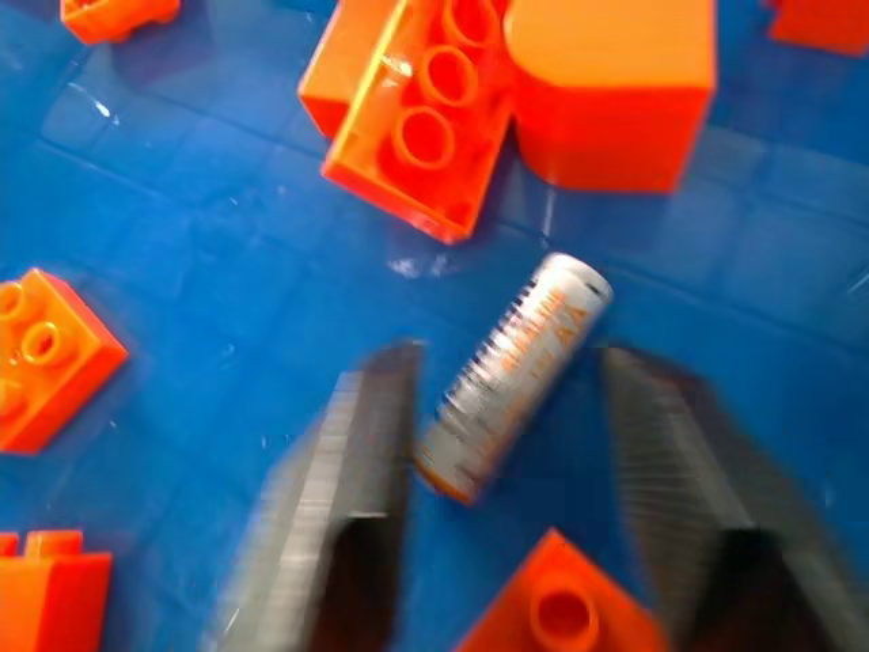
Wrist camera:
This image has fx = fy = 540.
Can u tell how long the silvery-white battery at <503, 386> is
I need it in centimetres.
approx. 5.2 centimeters
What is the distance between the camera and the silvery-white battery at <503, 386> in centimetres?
approx. 10.2 centimeters
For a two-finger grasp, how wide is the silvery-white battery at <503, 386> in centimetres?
approx. 1.6 centimeters
